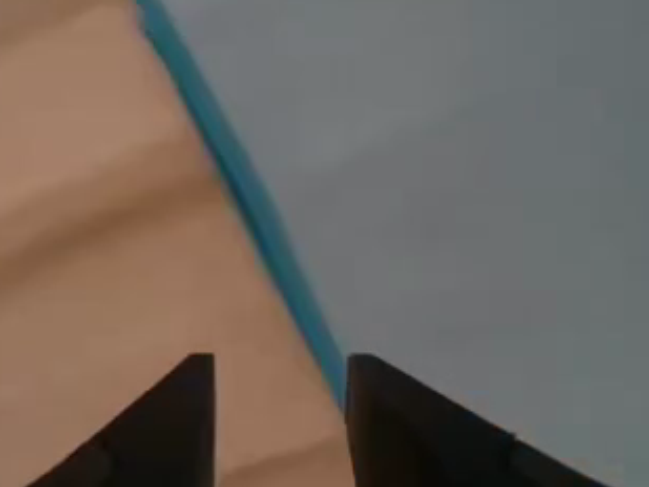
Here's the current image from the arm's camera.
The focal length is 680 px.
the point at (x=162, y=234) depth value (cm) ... 18
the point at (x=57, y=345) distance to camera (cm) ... 19
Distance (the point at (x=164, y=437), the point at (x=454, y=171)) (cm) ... 13
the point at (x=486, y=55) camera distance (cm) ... 18
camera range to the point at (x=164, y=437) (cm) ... 7
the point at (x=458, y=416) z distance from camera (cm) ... 8
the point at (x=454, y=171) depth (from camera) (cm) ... 18
